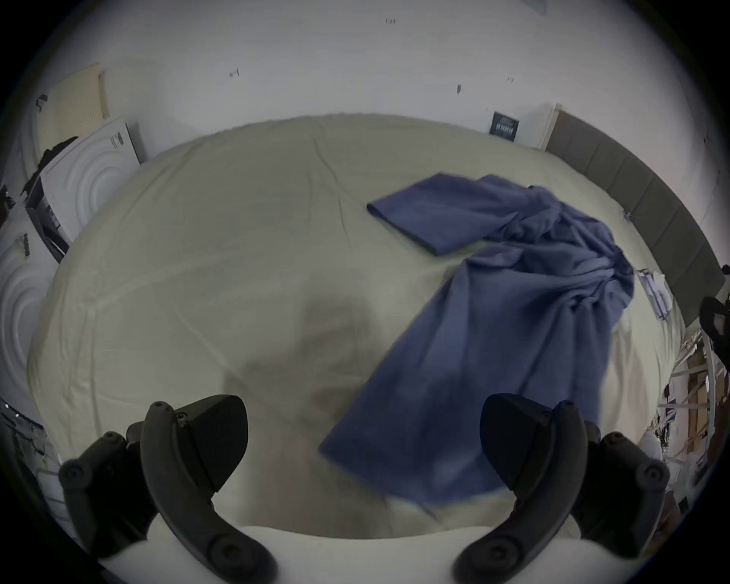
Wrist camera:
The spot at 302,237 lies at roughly 15.9 cm from the camera.
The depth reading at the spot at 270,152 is 26.3 cm.
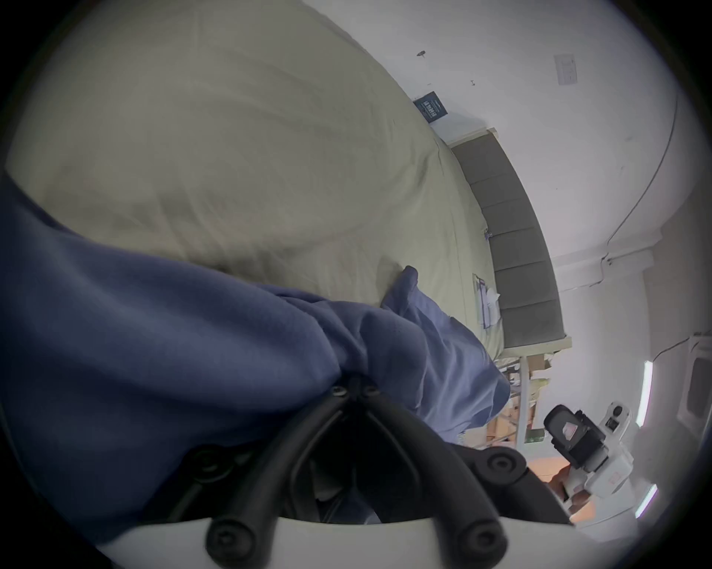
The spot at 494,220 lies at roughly 79.9 cm from the camera.
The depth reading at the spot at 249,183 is 10.3 cm.
